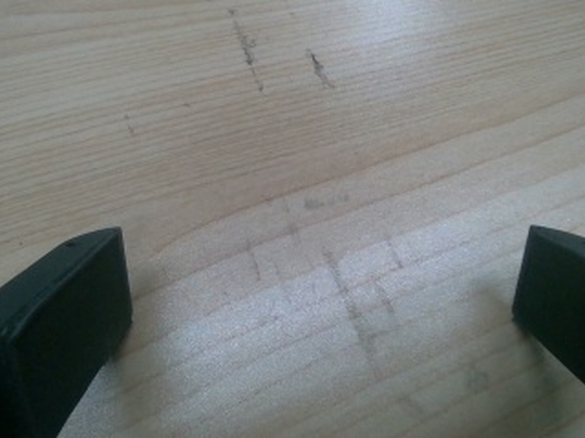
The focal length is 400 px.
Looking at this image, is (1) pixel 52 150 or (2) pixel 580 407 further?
(1) pixel 52 150

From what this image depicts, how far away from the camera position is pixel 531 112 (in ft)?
0.411

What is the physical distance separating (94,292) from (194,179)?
0.160 feet

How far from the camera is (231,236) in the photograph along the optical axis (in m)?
0.105

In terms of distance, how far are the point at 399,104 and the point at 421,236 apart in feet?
0.149

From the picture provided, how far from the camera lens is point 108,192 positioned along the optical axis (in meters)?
0.110

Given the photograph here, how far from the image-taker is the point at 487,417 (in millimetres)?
87

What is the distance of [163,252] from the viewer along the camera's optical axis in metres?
0.102

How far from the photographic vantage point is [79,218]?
10.6 centimetres

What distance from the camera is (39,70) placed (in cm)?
13.0

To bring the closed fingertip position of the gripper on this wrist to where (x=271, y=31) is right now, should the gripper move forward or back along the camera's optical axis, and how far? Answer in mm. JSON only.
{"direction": "forward", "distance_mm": 26}

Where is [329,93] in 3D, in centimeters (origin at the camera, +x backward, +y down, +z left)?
(-12.7, -4.0, -1.2)

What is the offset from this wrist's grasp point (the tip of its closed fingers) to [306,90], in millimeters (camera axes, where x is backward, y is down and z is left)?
(-14, -49, 2)

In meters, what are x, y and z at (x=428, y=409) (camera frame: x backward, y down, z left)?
(-0.087, 0.042, -0.030)

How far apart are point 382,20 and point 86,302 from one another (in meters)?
0.133

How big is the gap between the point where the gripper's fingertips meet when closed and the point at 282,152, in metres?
0.029

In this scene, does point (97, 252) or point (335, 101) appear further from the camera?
point (335, 101)

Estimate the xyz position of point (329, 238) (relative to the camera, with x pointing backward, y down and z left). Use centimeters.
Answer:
(-10.5, 0.5, -1.0)

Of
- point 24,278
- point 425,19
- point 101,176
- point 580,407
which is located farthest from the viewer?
point 425,19

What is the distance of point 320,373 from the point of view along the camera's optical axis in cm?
9.0

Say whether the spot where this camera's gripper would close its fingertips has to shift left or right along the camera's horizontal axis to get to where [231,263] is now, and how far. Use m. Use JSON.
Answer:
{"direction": "left", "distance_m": 0.022}

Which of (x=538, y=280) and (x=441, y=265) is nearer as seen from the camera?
(x=538, y=280)

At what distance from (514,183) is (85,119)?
0.425 feet

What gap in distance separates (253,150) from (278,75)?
1.23 inches

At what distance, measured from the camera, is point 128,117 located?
0.122m

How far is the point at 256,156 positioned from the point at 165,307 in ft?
0.162

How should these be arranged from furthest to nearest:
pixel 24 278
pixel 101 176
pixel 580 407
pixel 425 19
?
pixel 425 19 → pixel 101 176 → pixel 580 407 → pixel 24 278
